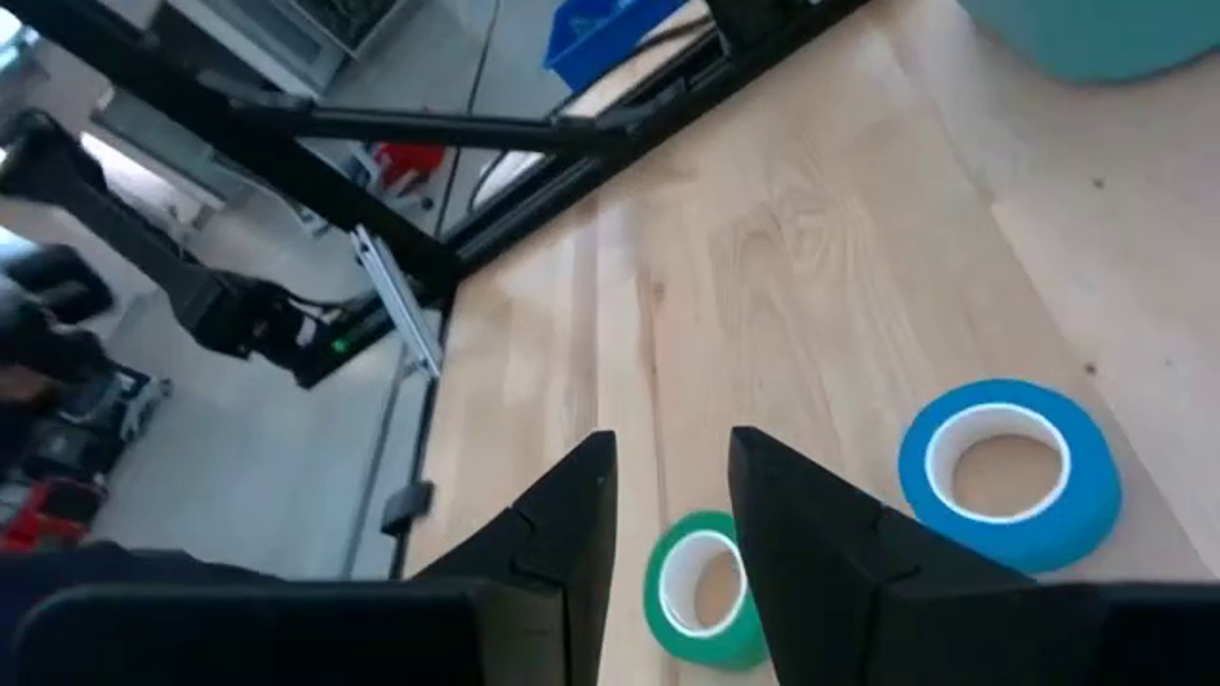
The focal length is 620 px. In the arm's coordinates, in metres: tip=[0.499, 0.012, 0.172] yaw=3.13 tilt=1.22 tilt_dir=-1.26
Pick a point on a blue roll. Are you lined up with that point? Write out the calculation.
Blue roll: at (1039, 540)
Spot straight below the gripper: (973, 666)
Error right in the picture ≈ 0.037 m
Error up in the picture ≈ 0.024 m
Picture right, in the arm's axes = (cos(yaw), sin(yaw)) = (cos(3.13), sin(3.13)) = (-1.000, 0.012)
Picture up, in the arm's axes = (-sin(yaw), cos(yaw)) = (-0.012, -1.000)
Move = error right × picture right + error up × picture up = 0.037 × (-1.000, 0.012) + 0.024 × (-0.012, -1.000) = (-0.037, -0.024) m
New position = tip + move = (0.499, 0.012) + (-0.037, -0.024) = (0.462, -0.012) m
Length of the move = √((-0.037)² + (-0.024)²) = 0.044 m
Lined up (within 0.02 m)? 0.044 ≥ 0.02, so no
